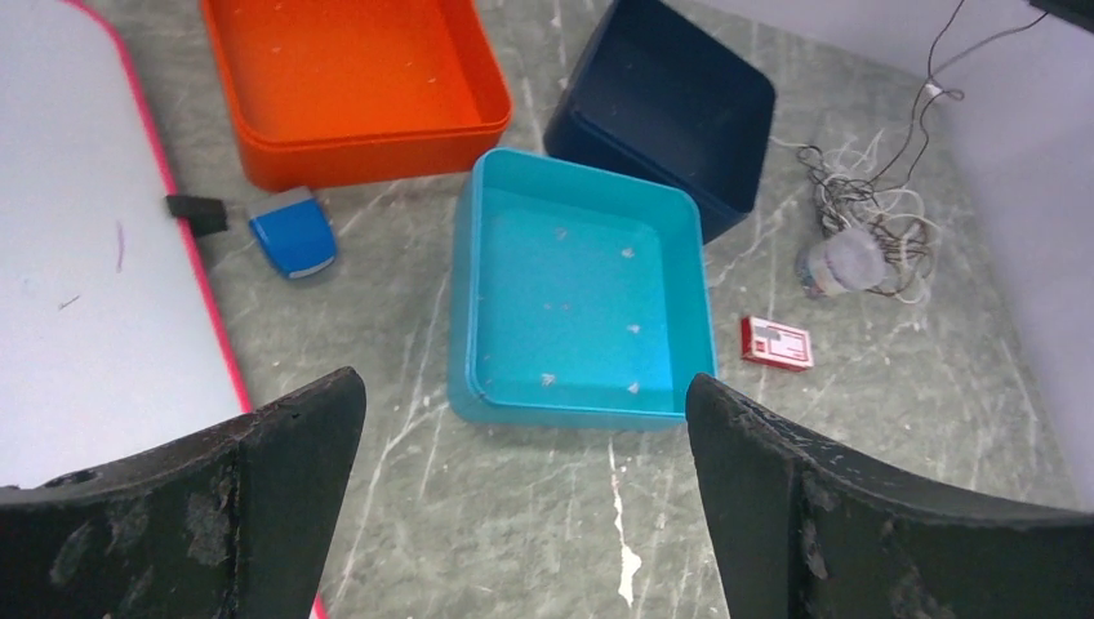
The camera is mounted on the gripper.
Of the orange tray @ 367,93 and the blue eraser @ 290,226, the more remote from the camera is the orange tray.
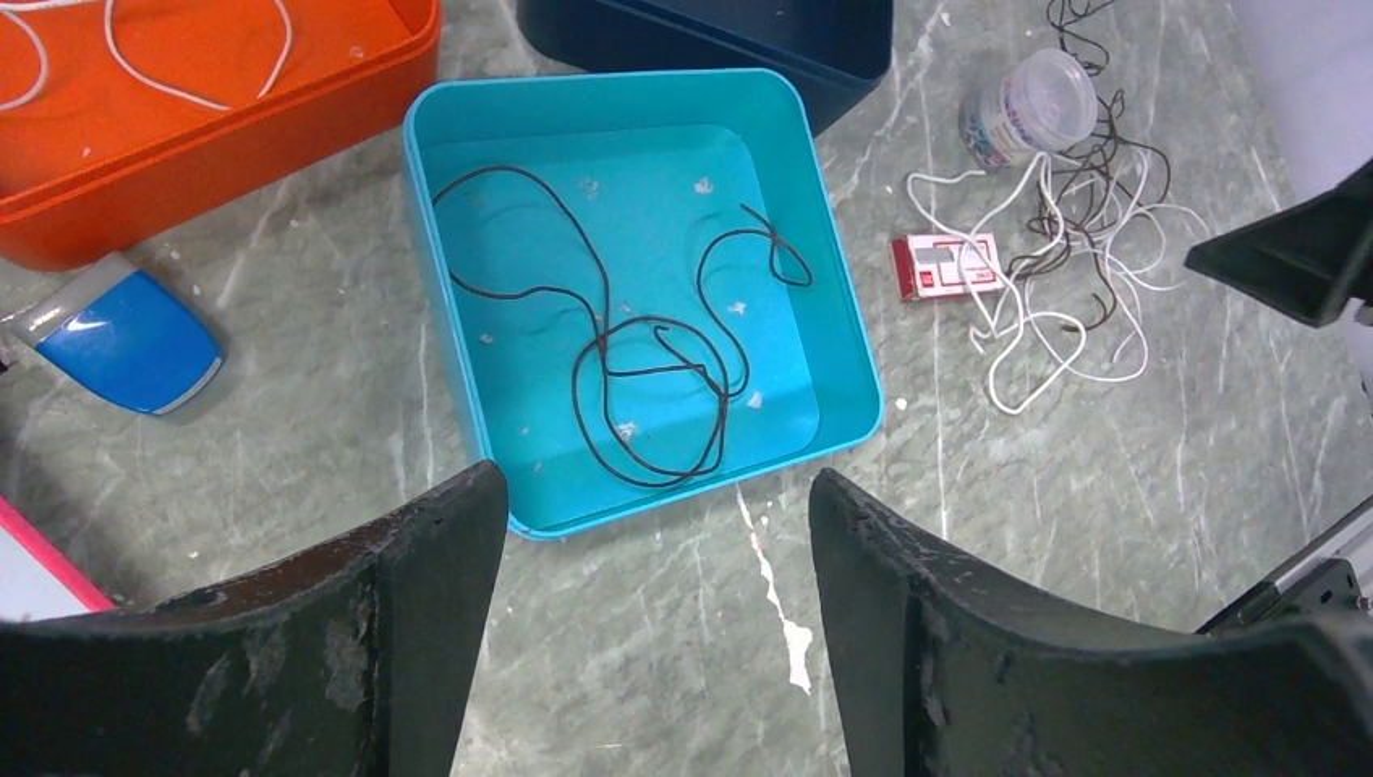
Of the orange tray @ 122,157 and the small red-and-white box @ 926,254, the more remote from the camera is the small red-and-white box.
